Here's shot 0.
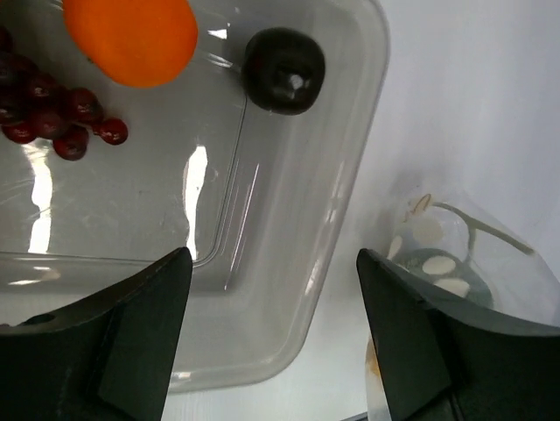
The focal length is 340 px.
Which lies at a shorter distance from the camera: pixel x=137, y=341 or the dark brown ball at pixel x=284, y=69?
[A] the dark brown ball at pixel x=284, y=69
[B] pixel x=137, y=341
B
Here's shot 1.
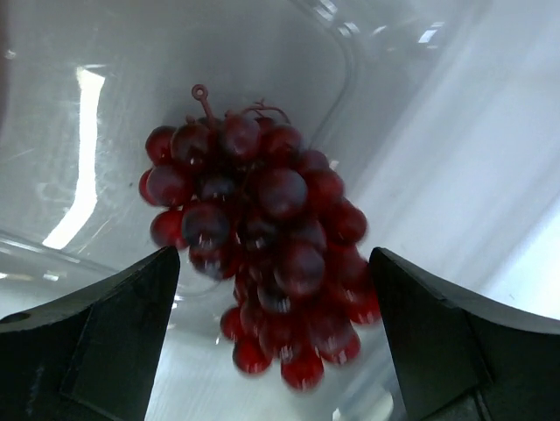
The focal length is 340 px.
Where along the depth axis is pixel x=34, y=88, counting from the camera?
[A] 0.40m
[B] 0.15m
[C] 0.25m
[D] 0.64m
B
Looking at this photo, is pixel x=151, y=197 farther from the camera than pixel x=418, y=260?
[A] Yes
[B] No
B
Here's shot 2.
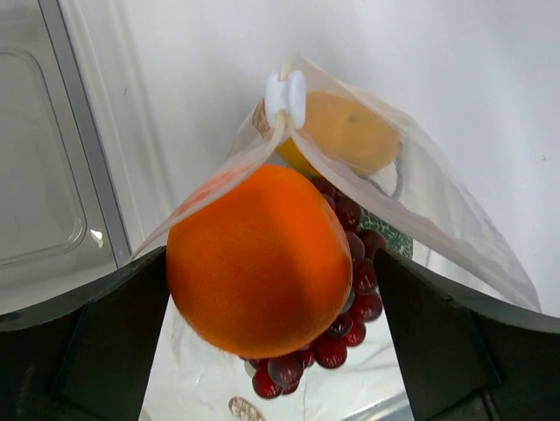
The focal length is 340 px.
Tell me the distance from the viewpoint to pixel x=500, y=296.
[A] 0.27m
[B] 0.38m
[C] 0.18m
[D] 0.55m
B
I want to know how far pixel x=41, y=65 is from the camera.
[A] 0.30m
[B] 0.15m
A
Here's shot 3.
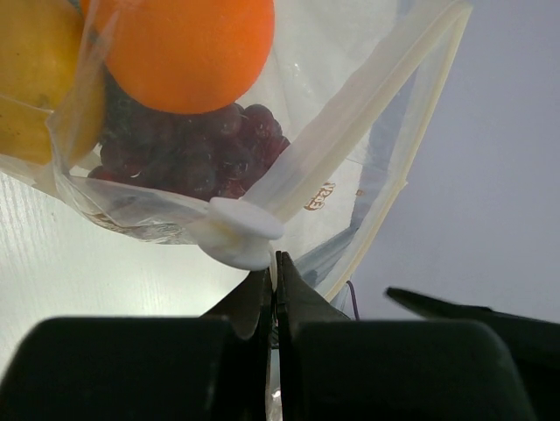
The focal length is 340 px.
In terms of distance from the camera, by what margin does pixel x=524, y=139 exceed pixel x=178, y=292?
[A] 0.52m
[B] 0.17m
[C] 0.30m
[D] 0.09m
B
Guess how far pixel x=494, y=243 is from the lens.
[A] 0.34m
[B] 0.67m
B
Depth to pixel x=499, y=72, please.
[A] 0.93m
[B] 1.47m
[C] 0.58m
C
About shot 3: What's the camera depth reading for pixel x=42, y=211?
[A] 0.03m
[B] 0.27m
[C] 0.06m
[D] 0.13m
B
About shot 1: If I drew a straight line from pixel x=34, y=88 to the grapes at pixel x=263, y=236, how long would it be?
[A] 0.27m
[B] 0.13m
B
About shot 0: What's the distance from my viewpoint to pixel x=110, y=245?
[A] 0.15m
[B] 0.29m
B
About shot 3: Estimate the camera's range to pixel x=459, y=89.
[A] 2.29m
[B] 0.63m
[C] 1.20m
B
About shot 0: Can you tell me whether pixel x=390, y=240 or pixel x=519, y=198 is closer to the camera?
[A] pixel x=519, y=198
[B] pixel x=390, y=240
B
